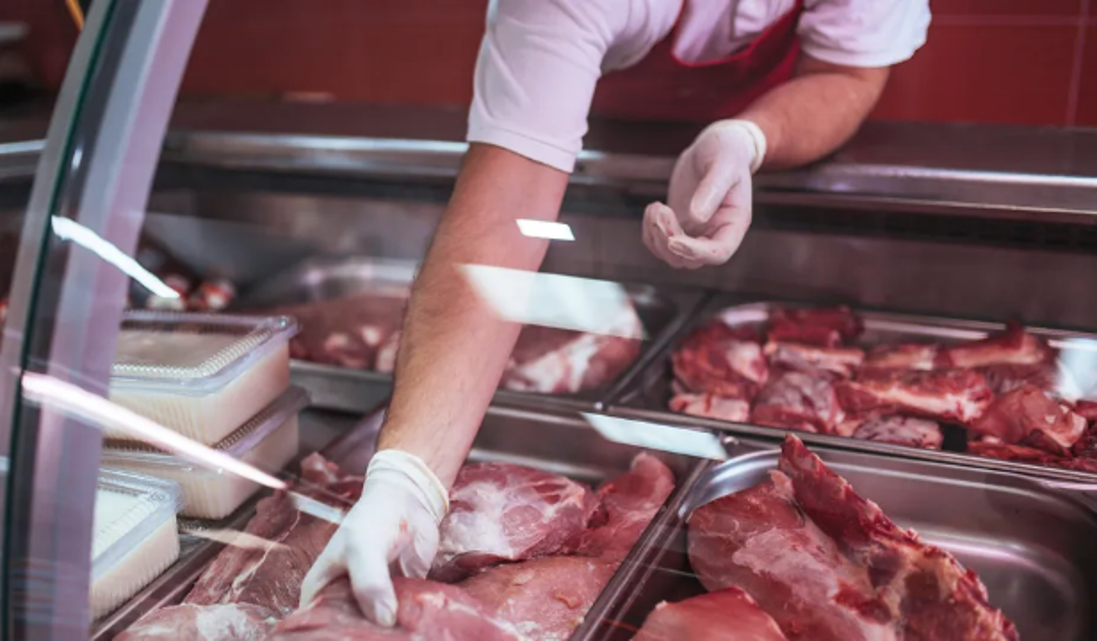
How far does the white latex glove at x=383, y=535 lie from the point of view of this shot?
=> ~1.12 m
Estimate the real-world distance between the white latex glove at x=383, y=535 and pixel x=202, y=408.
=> ~0.26 m
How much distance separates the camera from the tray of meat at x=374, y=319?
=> ~1.72 m
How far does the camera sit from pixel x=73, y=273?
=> ~1.00 m
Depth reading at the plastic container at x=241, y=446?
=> ~1.32 m
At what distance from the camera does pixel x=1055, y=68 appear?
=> ~1.32 m
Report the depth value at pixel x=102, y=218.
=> ~1.01 m
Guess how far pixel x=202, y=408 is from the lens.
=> ~1.28 m
